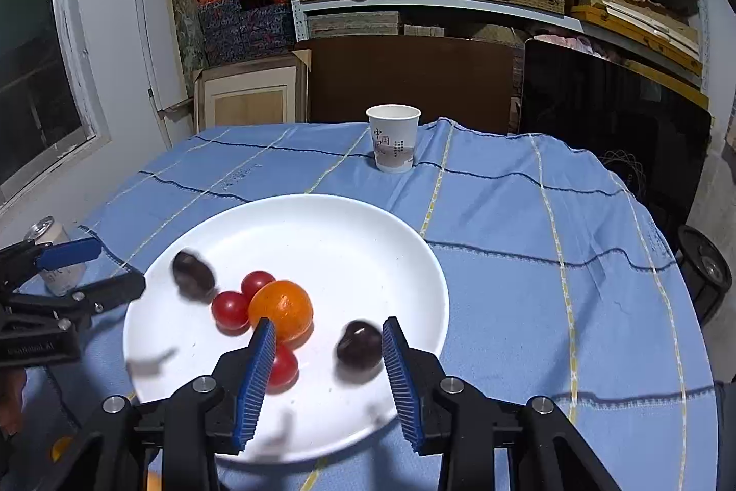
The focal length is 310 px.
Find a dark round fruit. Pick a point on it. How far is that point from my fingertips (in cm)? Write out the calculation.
Where the fingertips would meet: at (332, 333), depth ≈ 12.9 cm
Dark round fruit: at (360, 344), depth ≈ 17.7 cm
Ahead = object depth − fingertip depth = 17.7 − 12.9 = 4.8 cm
Right of the fingertips ≈ 1.7 cm
Down from the fingertips ≈ 2.1 cm
Straight-line distance = √(ahead² + right² + down²) = √(4.8² + 1.7² + 2.1²) = 5.5 cm
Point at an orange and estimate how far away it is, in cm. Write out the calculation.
Position in the image: (283, 302)
Edges: (255, 294), (309, 325)
Size in the image = √((309 − 255)² + (325 − 294)²) = 62 px
True size ≈ 4.3 cm
Depth = focal length × true size ÷ size in the image = 310 × 4.3 ÷ 62 = 21.5 cm
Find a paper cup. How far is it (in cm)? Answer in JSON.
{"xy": [394, 123], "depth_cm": 36.8}
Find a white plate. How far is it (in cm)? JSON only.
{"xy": [360, 263], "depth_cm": 28.0}
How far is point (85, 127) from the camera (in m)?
1.009
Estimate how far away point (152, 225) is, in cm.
38.3
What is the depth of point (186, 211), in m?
0.400
